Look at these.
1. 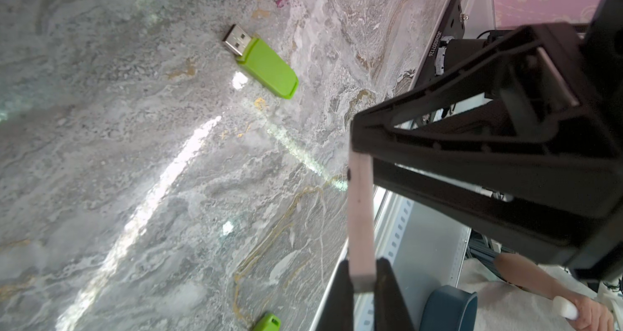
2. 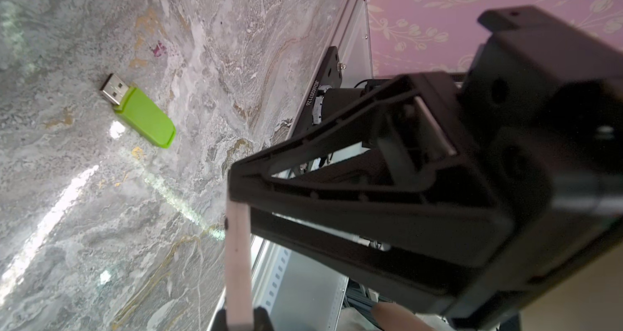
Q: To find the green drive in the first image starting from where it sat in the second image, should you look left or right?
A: right
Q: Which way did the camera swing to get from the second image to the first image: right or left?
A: left
